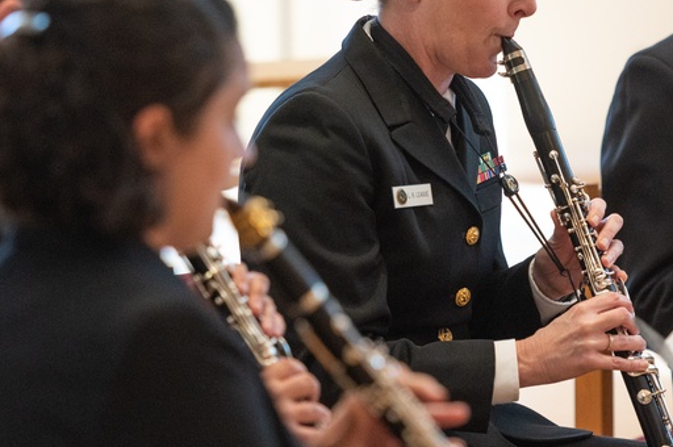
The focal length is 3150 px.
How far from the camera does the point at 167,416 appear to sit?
244 cm

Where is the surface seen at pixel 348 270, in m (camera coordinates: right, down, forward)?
(0.02, 0.06, 4.08)

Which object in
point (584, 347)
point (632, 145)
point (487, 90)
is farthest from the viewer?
point (487, 90)

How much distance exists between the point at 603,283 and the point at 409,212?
288mm

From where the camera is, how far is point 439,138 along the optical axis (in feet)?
14.6

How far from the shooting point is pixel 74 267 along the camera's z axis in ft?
8.42

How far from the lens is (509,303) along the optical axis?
4.64 meters

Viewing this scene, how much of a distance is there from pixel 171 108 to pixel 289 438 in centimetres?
30

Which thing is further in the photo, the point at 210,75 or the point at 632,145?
the point at 632,145

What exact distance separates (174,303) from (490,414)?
2038mm

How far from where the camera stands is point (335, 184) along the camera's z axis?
4143 mm

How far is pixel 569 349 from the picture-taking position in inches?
161

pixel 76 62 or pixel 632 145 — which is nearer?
pixel 76 62

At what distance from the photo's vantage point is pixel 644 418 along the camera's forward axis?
431 centimetres

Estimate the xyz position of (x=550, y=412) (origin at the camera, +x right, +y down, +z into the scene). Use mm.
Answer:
(560, 495, 8249)

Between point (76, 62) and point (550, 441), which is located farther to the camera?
point (550, 441)

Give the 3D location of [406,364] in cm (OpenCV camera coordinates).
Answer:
(9, 19, 415)

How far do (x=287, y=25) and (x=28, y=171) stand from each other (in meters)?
10.3

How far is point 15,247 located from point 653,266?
253 centimetres

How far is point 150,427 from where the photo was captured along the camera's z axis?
2.44 m

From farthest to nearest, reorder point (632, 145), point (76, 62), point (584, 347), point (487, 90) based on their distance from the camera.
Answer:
point (487, 90)
point (632, 145)
point (584, 347)
point (76, 62)

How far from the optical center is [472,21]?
4.41 meters

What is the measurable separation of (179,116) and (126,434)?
0.28m
